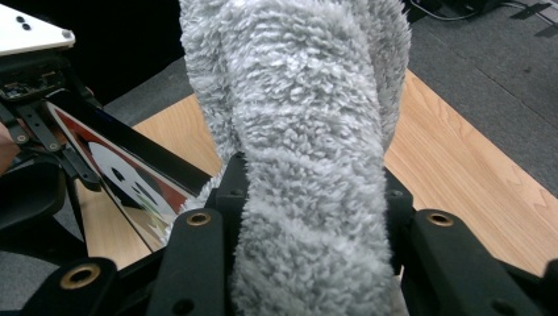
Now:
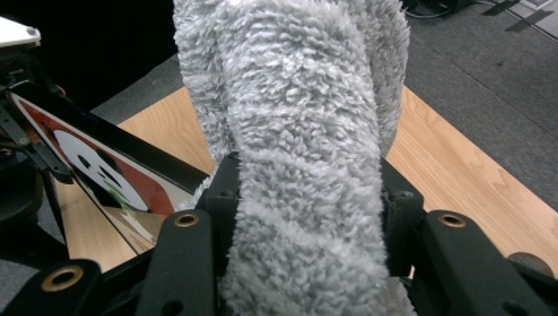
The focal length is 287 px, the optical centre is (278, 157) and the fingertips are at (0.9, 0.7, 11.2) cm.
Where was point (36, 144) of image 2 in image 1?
[65, 149]
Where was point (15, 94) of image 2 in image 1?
[51, 103]
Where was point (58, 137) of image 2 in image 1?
[93, 148]
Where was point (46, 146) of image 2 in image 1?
[76, 153]
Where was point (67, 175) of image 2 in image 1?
[96, 183]
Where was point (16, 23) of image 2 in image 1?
[52, 25]
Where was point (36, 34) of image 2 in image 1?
[71, 37]
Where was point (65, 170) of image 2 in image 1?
[94, 178]
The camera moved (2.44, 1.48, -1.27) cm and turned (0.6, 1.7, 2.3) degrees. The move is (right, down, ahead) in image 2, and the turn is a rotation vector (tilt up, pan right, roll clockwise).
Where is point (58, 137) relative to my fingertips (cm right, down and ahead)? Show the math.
Match in image 1: (93, 148)
Lens distortion: small
Corrected for the turn = (93, 148) rotated by (-0.6, -1.7, -2.3) degrees = (81, 159)
Parallax in x = 81 - 58 = 23 px
Pixels from centre = 81 - 278 = -197 px
Depth = (focal length * move right - pixels from centre * move ahead) / parallax = (287 * 2.44 - (-197) * (-1.27)) / 23 = (700.28 - 250.19) / 23 = 450.09 / 23 = 19.6 cm
Right of the camera ≈ -15.2 cm
Down from the camera ≈ -1.4 cm
From the fingertips = (right, down, depth) - fingertips = (-15.2, -1.4, 19.6) - (0.9, 0.7, 11.2) = (-16.1, -2.1, 8.4) cm
Between the fingers? no
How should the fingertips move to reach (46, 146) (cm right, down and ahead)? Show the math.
Match in image 1: (76, 153)
Lens distortion: small
Corrected for the turn = (76, 153) rotated by (-0.6, -1.7, -2.3) degrees = (63, 164)
Parallax in y = 164 - 146 = 18 px
Pixels from centre = 164 - 157 = 7 px
Depth = (focal length * move down - pixels from centre * move ahead) / parallax = (287 * 1.48 - 7 * (-1.27)) / 18 = (424.76 - (-8.89)) / 18 = 433.65 / 18 = 24.1 cm
Right of the camera ≈ -19.7 cm
Down from the camera ≈ -0.9 cm
From the fingertips = (right, down, depth) - fingertips = (-19.7, -0.9, 24.1) - (0.9, 0.7, 11.2) = (-20.6, -1.6, 12.9) cm
Between the fingers? no
